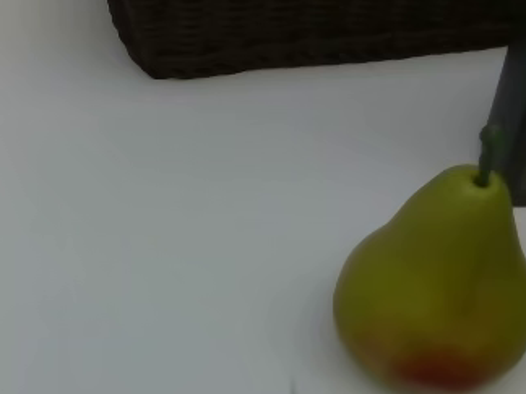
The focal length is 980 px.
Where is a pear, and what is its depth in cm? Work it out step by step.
Location: (435, 297)
Opposite edges: (364, 366), (517, 233)
Apparent size = √((517 − 364)² + (366 − 233)²) = 203 px
True size ≈ 7.0 cm
Depth = focal length × true size ÷ apparent size = 980 × 7.0 ÷ 203 = 33.8 cm
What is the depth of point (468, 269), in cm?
32.1
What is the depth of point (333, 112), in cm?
46.8
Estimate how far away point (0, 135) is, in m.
0.465
